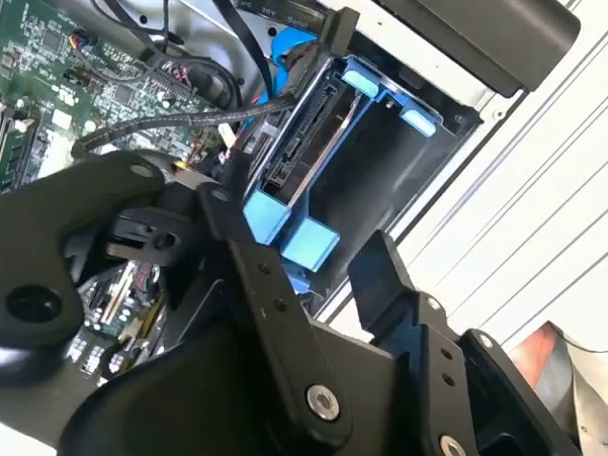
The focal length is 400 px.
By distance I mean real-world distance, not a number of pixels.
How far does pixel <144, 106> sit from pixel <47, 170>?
~0.108 m

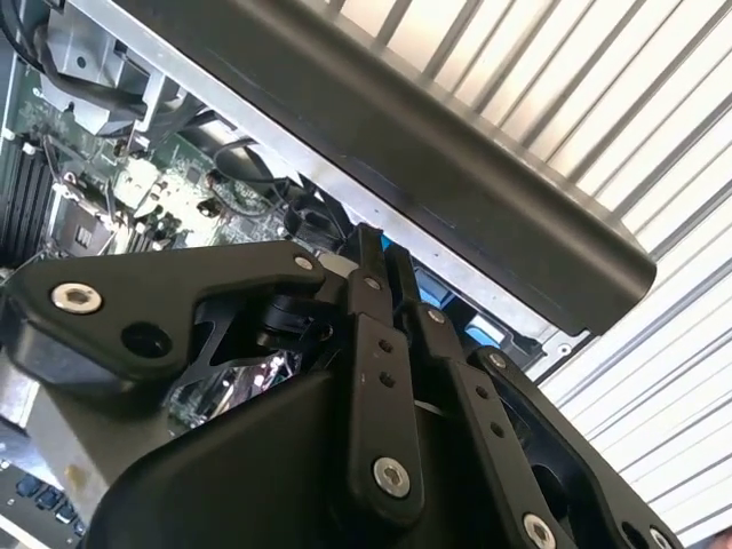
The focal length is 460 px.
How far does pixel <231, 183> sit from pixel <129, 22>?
~0.187 m

